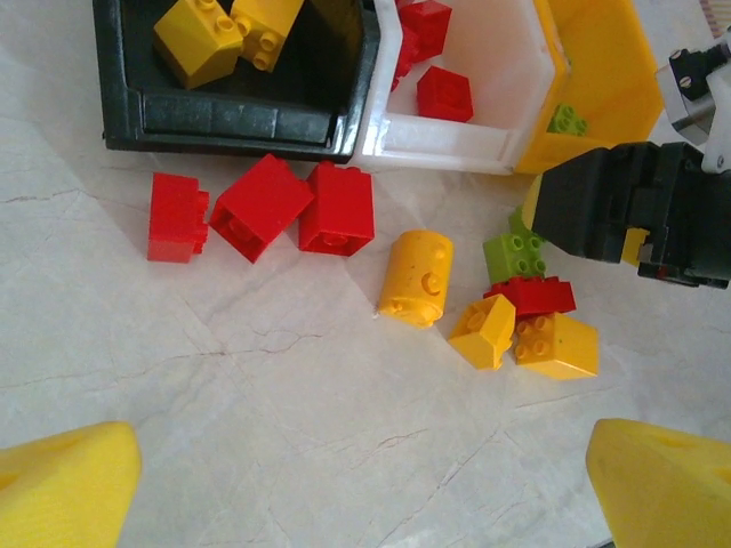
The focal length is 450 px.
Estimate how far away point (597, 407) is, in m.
0.316
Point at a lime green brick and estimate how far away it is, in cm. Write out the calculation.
Pixel: (511, 256)
Edges: (486, 260), (539, 253)
Span in pixels = sqrt((539 - 486)^2 + (260 - 253)^2) = 53 px
True span: about 3.6 cm
Distance = focal length * true span / span in pixels = 450 * 3.6 / 53 = 30.6 cm
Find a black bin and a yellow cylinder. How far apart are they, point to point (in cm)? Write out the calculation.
Black bin: at (300, 111), depth: about 22.4 cm
Yellow cylinder: at (419, 263), depth: about 25.1 cm
Offset across the image: about 9.8 cm
Depth offset = 25.1 - 22.4 = 2.7 cm
Distance = sqrt(offset across the image^2 + depth offset^2) = sqrt(9.8^2 + 2.7^2) = 10.2 cm
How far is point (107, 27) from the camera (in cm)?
17.0
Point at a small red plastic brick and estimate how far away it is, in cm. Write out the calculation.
Pixel: (267, 199)
Edges: (226, 240), (290, 172)
Span in pixels = sqrt((290 - 226)^2 + (240 - 172)^2) = 93 px
True span: about 4.8 cm
Distance = focal length * true span / span in pixels = 450 * 4.8 / 93 = 23.2 cm
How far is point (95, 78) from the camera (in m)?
0.228
